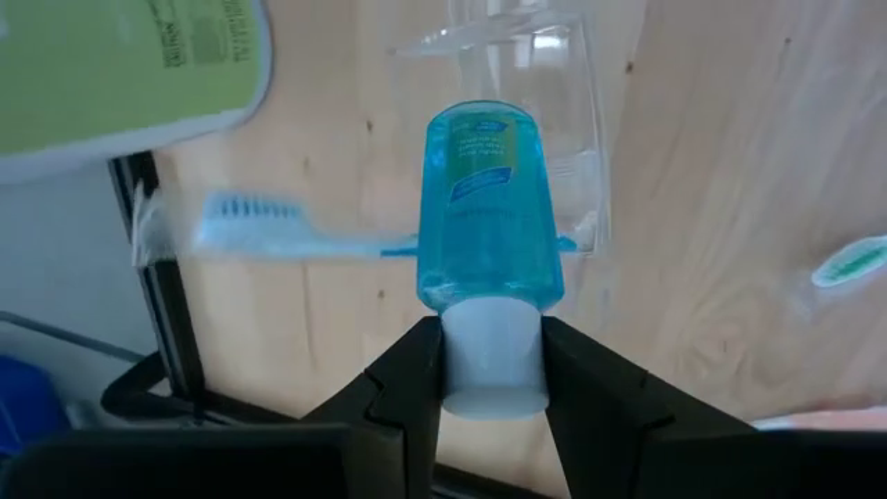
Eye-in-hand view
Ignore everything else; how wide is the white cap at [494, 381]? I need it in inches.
0.8
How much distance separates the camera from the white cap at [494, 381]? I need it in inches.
3.4
